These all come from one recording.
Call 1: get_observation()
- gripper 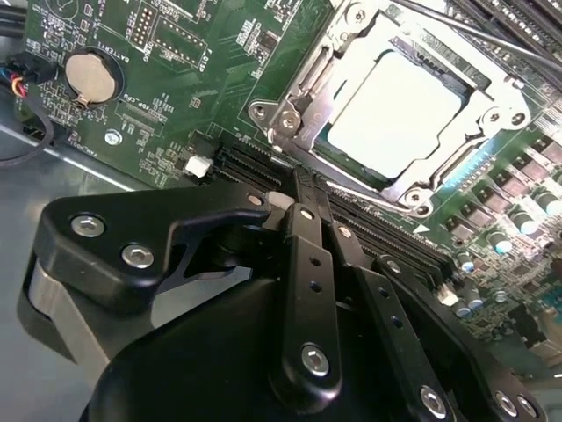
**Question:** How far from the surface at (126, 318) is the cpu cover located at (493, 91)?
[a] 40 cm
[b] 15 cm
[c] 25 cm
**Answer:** b

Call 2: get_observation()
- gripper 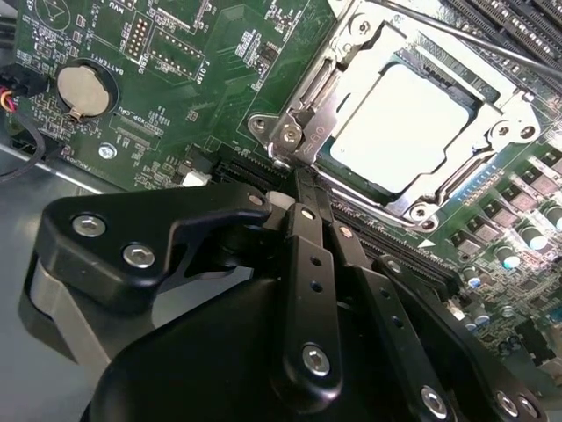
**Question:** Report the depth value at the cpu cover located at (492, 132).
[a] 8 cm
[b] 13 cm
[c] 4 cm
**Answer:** b

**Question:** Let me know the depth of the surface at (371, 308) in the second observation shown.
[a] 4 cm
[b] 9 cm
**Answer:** b

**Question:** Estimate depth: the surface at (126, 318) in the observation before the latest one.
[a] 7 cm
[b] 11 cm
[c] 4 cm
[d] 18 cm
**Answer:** a

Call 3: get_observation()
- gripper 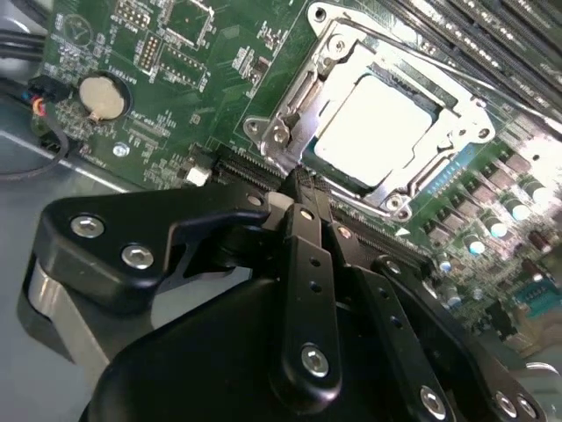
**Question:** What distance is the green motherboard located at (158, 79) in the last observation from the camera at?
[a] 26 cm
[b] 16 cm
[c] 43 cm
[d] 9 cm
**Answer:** b

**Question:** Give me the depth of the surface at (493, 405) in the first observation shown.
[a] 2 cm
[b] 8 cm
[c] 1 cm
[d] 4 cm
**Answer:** b

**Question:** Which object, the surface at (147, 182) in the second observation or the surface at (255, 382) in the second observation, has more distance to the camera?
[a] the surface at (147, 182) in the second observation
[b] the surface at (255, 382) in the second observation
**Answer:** a

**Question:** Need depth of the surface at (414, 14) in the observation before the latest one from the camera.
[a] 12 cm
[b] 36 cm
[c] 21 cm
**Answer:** a

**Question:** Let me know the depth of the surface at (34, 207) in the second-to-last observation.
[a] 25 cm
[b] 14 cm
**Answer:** b

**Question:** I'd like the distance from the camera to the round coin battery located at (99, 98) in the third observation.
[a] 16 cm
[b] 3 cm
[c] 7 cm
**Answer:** a

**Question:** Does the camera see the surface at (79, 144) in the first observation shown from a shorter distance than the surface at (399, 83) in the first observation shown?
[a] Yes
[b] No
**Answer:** b

